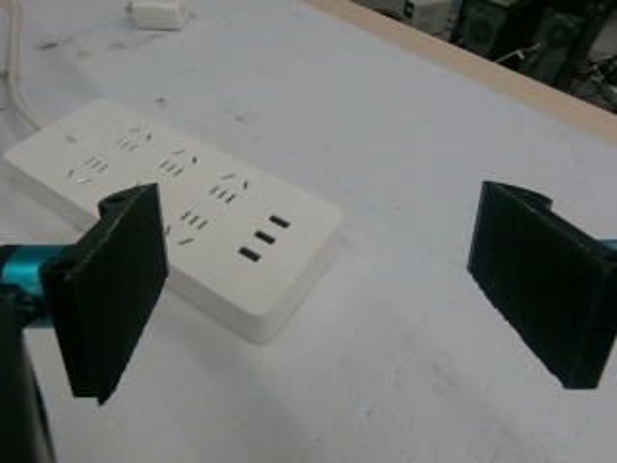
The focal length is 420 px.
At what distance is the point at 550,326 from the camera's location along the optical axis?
0.087 meters

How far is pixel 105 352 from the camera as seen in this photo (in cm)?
7.8

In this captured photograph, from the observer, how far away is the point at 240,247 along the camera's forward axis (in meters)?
0.223

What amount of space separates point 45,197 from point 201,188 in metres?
0.106

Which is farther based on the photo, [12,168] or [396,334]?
[12,168]

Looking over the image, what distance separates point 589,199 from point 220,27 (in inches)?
15.42

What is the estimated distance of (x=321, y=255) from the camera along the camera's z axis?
23.2 centimetres

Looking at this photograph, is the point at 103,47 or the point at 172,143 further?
the point at 103,47

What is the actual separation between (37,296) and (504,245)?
0.101 metres

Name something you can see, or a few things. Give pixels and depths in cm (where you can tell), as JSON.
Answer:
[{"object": "strip", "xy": [176, 205], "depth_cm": 24.2}, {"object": "adapter", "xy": [159, 14]}]

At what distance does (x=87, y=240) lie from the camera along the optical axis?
0.264 feet

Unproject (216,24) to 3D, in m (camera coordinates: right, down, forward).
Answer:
(-0.104, -0.235, 0.468)

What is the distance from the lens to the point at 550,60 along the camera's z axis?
1515 millimetres

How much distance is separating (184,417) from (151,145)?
0.174 meters

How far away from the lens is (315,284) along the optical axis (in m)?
0.245

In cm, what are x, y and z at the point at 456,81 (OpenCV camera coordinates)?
(14.0, -14.2, 40.6)

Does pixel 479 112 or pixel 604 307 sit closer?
pixel 604 307

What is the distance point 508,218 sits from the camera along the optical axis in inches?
3.95
